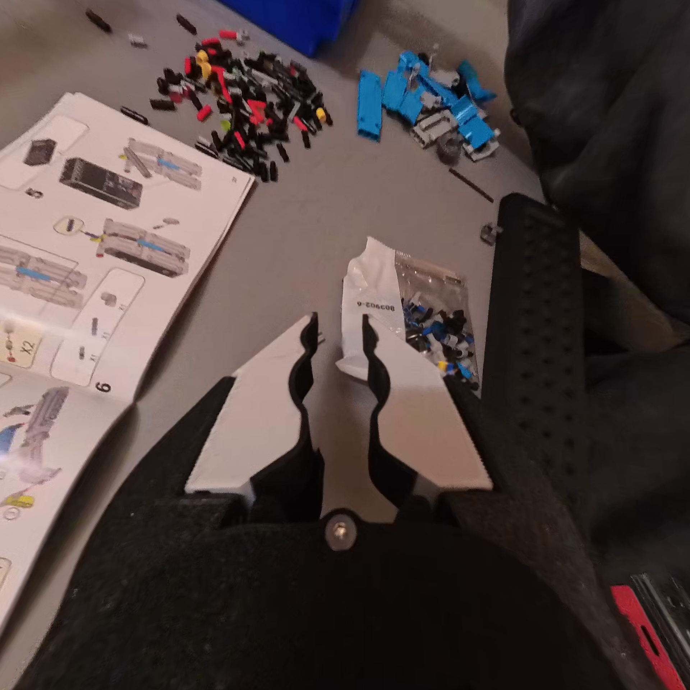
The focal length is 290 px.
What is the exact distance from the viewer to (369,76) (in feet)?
1.009

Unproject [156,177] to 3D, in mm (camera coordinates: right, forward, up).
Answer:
(-132, 202, 117)

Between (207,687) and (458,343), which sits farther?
(458,343)

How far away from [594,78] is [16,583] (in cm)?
53.9

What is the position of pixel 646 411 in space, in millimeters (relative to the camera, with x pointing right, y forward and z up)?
(250, 240, -55)

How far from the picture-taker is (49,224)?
0.166 meters

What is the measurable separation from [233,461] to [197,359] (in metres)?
0.134

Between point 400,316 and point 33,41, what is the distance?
324 millimetres

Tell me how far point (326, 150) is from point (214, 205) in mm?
124

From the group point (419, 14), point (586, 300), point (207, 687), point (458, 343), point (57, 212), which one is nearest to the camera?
point (207, 687)

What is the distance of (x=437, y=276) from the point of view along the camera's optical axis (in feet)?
0.881

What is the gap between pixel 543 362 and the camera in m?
0.257

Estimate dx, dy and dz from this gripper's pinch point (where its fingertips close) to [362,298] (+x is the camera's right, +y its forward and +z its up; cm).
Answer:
(1.3, 6.7, 2.1)

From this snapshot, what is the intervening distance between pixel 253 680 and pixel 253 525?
20 mm

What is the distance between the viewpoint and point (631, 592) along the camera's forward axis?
0.205m

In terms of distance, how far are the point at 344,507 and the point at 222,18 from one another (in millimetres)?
433

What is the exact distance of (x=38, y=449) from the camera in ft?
0.428

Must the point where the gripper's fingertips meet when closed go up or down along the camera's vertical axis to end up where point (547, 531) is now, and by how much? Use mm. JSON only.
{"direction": "down", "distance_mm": 50}

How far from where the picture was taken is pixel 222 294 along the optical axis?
19.9 cm

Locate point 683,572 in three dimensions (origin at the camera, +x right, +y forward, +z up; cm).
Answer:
(22.5, 19.2, -15.1)

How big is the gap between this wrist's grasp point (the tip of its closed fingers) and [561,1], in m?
0.342

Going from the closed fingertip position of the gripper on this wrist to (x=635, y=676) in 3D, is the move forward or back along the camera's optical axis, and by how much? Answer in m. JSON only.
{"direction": "back", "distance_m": 0.112}

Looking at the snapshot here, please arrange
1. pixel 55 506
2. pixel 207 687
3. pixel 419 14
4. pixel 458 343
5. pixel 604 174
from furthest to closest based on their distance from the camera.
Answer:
pixel 419 14, pixel 604 174, pixel 458 343, pixel 55 506, pixel 207 687

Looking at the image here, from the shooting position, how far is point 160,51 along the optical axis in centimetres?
23.7

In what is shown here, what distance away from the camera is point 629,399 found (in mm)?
252

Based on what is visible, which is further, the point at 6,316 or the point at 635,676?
the point at 6,316

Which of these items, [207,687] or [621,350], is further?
[621,350]
